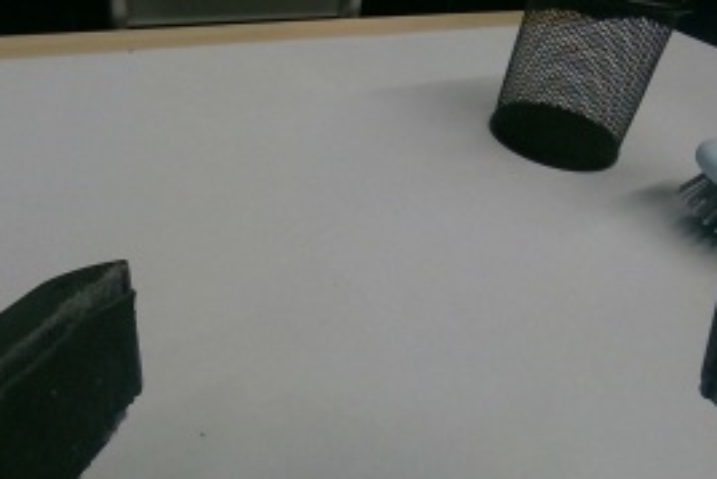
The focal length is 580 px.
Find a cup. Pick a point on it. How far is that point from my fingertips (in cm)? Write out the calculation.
Where the fingertips would meet: pixel (418, 282), depth ≈ 11.4 cm
Cup: pixel (603, 12), depth ≈ 29.5 cm
Ahead = object depth − fingertip depth = 29.5 − 11.4 = 18.1 cm
Right of the fingertips ≈ 11.0 cm
Down from the fingertips ≈ -12.6 cm
Distance = √(ahead² + right² + down²) = √(18.1² + 11.0² + (-12.6)²) = 24.6 cm
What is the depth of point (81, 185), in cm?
26.5
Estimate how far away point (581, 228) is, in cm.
30.1
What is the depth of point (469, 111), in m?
0.397
